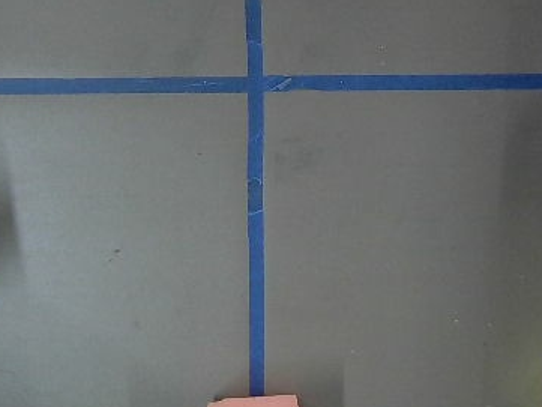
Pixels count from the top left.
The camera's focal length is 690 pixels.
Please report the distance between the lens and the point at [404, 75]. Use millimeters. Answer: 449 millimeters
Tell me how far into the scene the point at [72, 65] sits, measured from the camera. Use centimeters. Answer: 44.4 centimeters
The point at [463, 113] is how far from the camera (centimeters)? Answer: 45.3 centimeters
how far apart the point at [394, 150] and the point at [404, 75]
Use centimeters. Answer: 4.9 centimeters
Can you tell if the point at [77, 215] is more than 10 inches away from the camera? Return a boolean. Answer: true
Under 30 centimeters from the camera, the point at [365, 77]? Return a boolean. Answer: false
